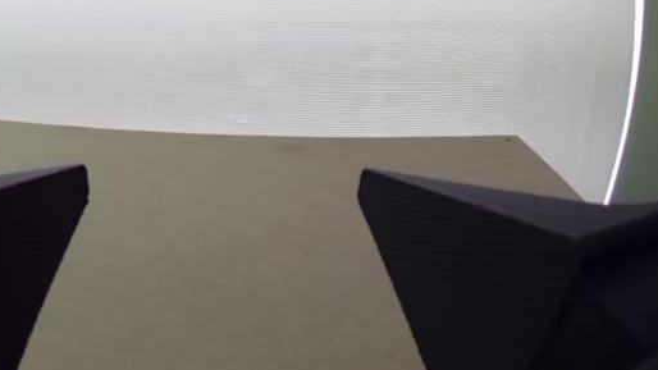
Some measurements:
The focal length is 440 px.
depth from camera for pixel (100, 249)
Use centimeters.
The camera is 32.4cm from pixel (100, 249).
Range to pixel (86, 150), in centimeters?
Depth: 49.4cm.
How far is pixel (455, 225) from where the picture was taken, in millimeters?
It's 81mm away.
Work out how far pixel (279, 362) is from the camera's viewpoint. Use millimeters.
It's 247mm away.
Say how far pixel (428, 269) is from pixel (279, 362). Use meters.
Close to 0.185m.
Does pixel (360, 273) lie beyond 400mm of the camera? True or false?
False
